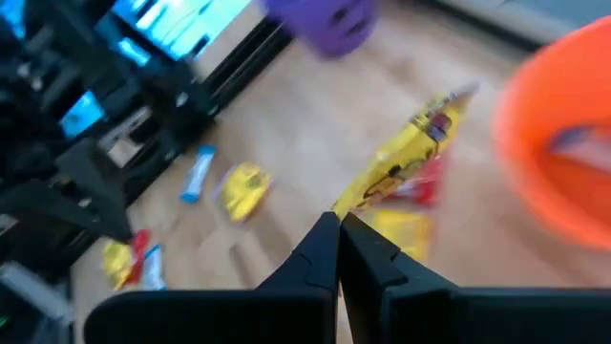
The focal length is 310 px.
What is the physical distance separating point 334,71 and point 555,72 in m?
0.278

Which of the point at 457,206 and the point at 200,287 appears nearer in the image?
the point at 457,206

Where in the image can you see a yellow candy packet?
(406, 161)

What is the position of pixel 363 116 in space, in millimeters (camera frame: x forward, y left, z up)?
(394, -66, 71)

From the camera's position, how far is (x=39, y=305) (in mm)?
515

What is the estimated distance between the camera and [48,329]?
543 millimetres

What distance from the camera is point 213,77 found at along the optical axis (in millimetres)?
549

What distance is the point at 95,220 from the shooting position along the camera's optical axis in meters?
0.222

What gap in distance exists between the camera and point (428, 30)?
0.395 m

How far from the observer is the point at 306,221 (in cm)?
37.9

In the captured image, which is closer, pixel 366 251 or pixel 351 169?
pixel 366 251

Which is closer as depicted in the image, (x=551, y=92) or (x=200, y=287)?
(x=551, y=92)

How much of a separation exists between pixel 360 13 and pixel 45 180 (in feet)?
1.217

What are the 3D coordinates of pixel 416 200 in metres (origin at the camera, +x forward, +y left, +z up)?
(0.316, -0.108, -0.028)

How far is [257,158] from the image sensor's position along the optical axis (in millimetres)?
455

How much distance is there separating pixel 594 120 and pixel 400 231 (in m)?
0.187

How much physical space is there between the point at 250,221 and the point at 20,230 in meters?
0.235

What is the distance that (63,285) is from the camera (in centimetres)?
56.3
